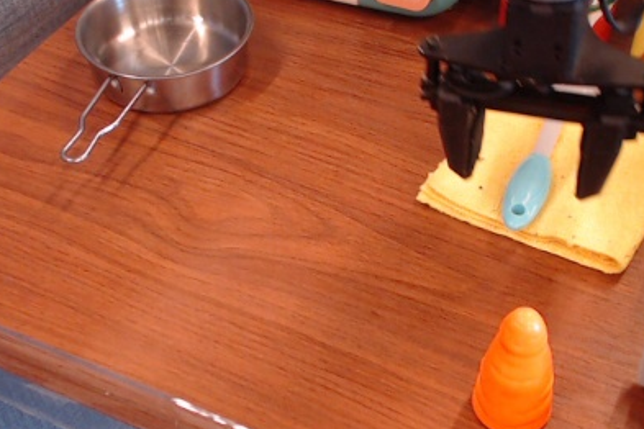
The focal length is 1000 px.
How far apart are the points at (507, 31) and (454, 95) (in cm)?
4.0
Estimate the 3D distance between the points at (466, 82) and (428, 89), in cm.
1.8
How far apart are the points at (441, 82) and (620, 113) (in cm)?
7.6
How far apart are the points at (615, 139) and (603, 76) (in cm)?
2.7
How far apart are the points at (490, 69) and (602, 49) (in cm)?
4.8
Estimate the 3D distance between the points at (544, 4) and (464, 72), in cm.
6.4
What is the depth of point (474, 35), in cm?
42.7
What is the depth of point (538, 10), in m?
0.383
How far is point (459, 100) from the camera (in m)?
0.425
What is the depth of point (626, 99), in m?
0.410
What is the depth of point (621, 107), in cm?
41.0
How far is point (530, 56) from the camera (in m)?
0.400
